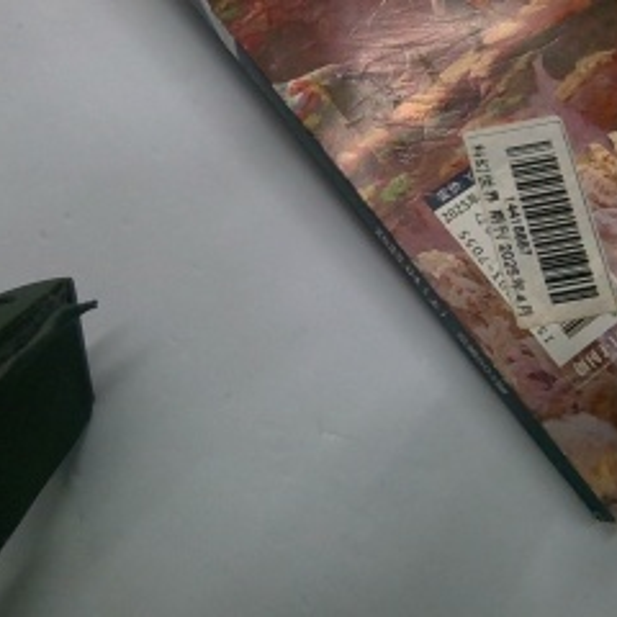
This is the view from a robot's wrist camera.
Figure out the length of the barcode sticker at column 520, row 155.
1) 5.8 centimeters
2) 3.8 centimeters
2) 3.8 centimeters
